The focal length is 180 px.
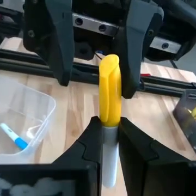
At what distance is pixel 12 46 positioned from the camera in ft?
1.85

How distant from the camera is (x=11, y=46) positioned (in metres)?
0.57

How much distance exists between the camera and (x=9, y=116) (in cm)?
38.6

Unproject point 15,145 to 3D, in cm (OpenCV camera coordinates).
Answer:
(-16.2, 9.3, 34.3)

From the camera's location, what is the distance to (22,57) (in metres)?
0.52

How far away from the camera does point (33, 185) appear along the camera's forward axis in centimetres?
3.6

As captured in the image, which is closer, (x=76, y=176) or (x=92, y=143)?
(x=76, y=176)

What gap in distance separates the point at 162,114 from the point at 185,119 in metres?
0.06

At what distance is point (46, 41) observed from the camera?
131 millimetres

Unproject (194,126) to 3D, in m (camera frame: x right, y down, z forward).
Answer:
(0.248, 0.074, 0.457)

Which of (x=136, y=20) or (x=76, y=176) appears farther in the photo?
(x=136, y=20)

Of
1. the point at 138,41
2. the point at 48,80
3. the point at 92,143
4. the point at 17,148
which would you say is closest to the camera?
the point at 92,143

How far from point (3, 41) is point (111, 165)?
607 millimetres

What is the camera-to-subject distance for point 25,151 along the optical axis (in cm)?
27.5

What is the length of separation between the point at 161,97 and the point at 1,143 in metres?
0.47

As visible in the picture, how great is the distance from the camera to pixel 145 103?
1.781 feet

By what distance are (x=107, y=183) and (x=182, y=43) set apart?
13.5cm
